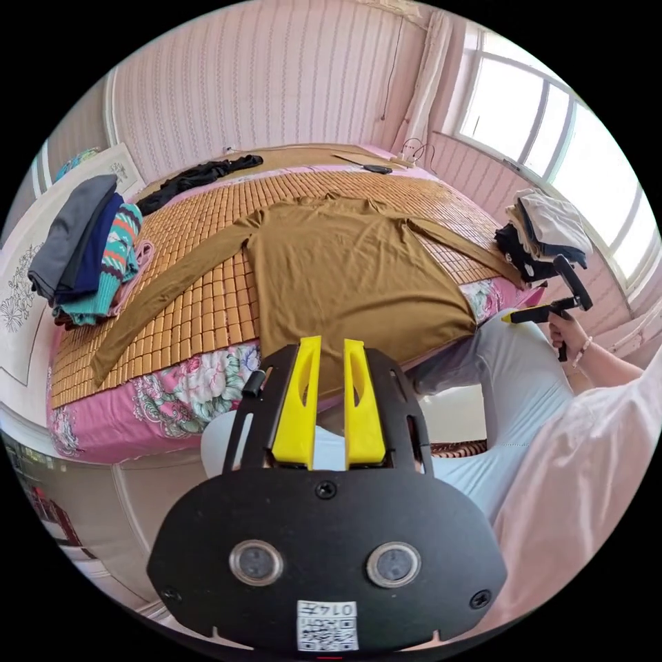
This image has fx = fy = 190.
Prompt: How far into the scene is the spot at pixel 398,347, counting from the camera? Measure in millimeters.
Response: Estimated at 361 millimeters.

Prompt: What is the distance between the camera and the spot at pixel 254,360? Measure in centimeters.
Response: 30 centimeters, roughly.

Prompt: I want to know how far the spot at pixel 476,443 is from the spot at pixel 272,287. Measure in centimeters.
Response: About 53 centimeters.

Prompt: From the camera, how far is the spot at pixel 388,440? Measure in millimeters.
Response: It's about 65 millimeters away.

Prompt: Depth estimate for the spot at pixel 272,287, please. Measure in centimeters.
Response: Roughly 37 centimeters.

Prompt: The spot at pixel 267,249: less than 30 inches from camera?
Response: Yes

